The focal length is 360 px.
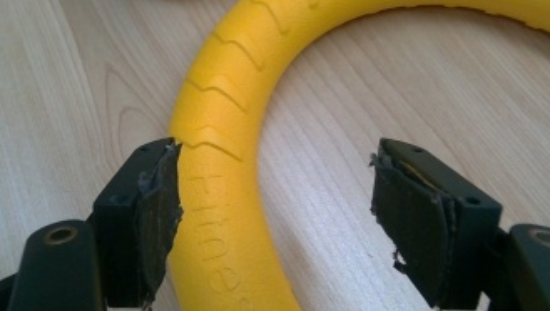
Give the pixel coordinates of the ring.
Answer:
(224, 152)

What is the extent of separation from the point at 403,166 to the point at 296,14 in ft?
0.365

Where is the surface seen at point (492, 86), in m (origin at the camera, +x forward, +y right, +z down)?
(0.207, 0.118, -0.038)

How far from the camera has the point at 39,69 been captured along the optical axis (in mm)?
197

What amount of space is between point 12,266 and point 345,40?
20.9 cm

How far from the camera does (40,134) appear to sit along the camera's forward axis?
184mm

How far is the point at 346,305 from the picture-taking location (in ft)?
0.543

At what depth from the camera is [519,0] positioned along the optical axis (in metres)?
0.197

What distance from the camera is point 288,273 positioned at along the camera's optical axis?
169 mm

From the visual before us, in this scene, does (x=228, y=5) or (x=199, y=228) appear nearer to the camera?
(x=199, y=228)

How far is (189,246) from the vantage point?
130 millimetres

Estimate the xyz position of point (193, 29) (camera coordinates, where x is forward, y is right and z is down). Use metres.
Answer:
(0.211, -0.049, -0.075)

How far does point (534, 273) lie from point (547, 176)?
6.39 inches

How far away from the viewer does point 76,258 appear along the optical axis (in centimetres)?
5.8

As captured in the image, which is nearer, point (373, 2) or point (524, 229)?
point (524, 229)

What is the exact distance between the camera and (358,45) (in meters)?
0.212

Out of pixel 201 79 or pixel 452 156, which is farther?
pixel 452 156

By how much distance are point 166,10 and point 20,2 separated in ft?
0.309
